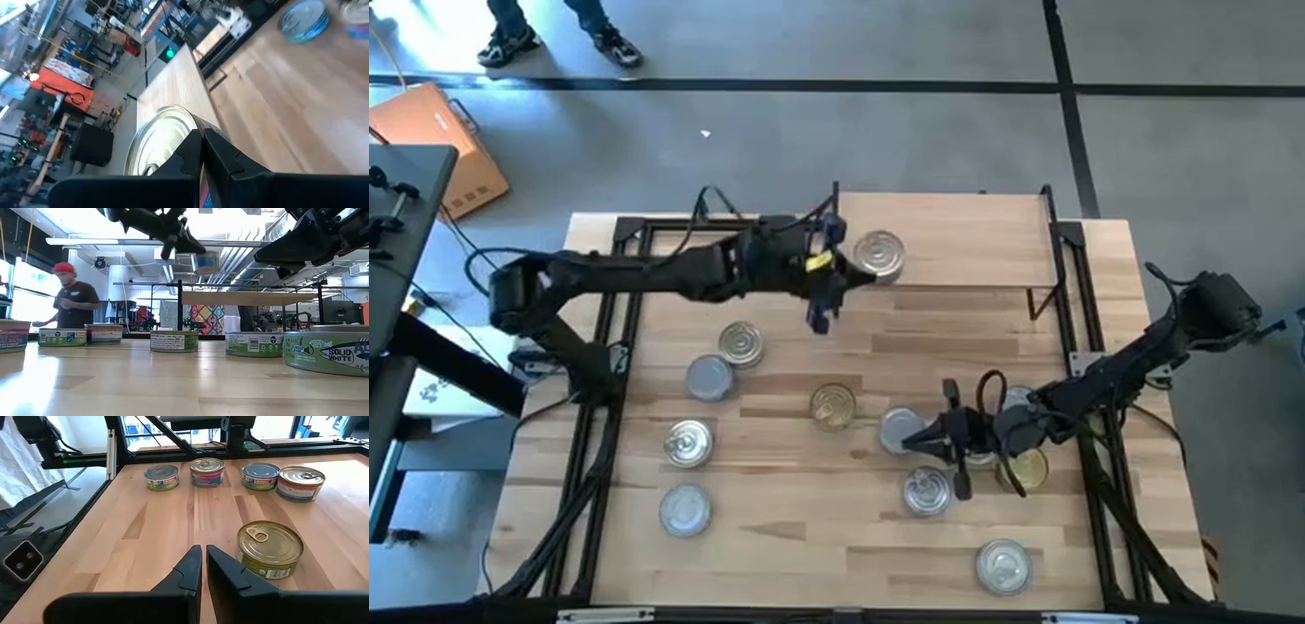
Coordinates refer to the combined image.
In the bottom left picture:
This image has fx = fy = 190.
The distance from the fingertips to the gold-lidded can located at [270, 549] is 164 millimeters.
